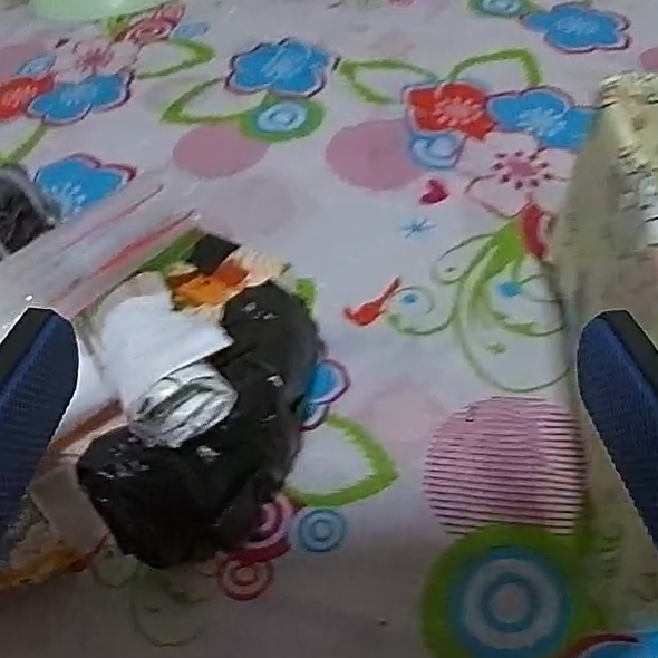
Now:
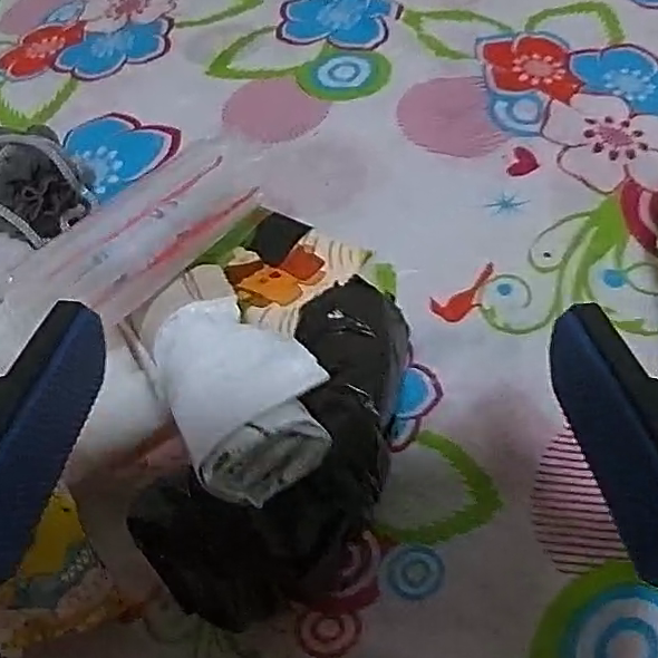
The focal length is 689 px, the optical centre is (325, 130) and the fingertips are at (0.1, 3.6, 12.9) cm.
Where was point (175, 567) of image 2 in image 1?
[116, 513]
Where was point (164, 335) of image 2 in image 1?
[108, 324]
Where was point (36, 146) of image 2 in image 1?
[9, 179]
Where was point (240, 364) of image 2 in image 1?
[165, 336]
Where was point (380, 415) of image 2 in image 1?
[286, 389]
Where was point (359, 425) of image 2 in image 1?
[263, 390]
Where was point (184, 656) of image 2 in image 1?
[123, 598]
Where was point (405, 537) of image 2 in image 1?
[313, 501]
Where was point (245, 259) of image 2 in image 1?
[184, 270]
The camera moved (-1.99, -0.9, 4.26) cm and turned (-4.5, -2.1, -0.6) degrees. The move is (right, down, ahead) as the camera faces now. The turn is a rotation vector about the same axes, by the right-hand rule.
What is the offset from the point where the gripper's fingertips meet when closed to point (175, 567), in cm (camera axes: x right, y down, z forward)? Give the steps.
In image 1: (116, 513)
Lens distortion: too large to triangulate
Estimated depth ≈ 12.8 cm
Right of the camera ≈ -3.3 cm
Down from the camera ≈ 9.7 cm
Offset = (right, down, depth) − fingertips = (-3.3, 9.7, 12.8) − (0.1, 3.6, 12.9) = (-3.4, 6.1, -0.1) cm
Would the fingertips close on that exact spot? no
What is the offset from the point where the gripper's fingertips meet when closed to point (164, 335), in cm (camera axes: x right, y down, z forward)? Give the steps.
In image 1: (108, 324)
Lens distortion: noticeable, but triangulation still works here
With the camera's turn undone = (108, 324) rotated by (4.5, 2.1, 0.6) degrees = (137, 263)
Disparity in y = 263 − 335 = -72 px
Pixels from centre = 263 − 130 = 133 px
Depth = (focal length × move down − pixels from centre × move ahead) ÷ disparity = (689 × (-0.9) − 133 × 4.26) ÷ (-72) = (-620.1 − 566.58) ÷ (-72) = -1186.68 ÷ (-72) = 16.5 cm
Right of the camera ≈ -4.1 cm
Down from the camera ≈ 5.2 cm
Offset = (right, down, depth) − fingertips = (-4.1, 5.2, 16.5) − (0.1, 3.6, 12.9) = (-4.2, 1.6, 3.6) cm
Would the fingertips close on that exact spot? no
